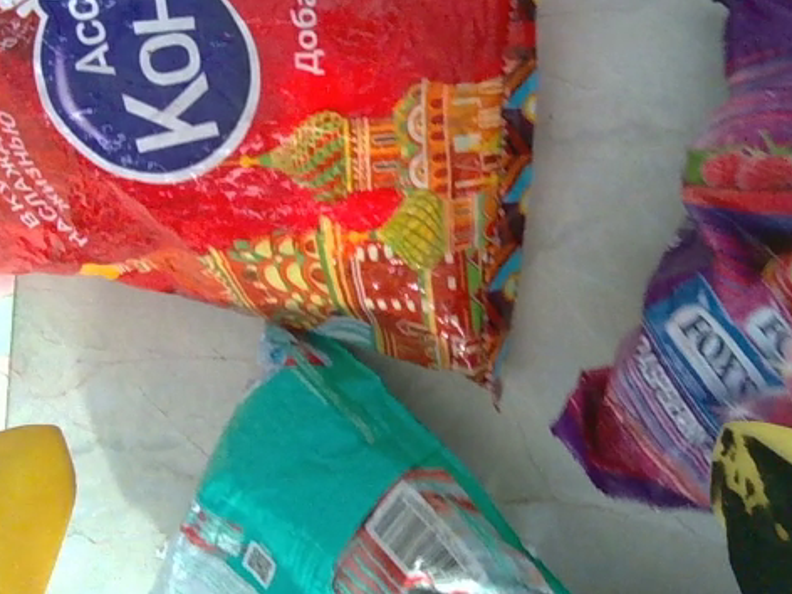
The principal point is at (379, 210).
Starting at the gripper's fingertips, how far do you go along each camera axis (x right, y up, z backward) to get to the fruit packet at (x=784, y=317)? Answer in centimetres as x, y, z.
[9.4, 1.0, -6.2]
